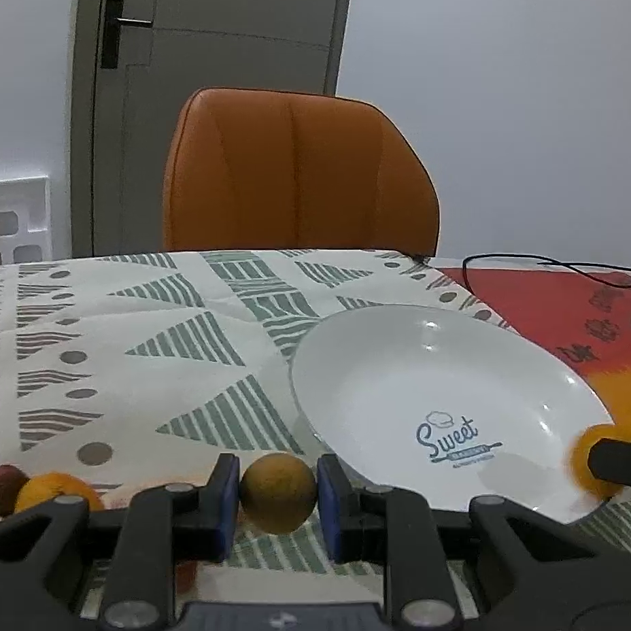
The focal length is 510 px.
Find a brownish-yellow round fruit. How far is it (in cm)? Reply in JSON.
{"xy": [276, 485], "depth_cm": 12.6}
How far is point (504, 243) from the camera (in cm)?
105.6
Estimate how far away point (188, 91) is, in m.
1.47
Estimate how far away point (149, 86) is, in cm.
141.2
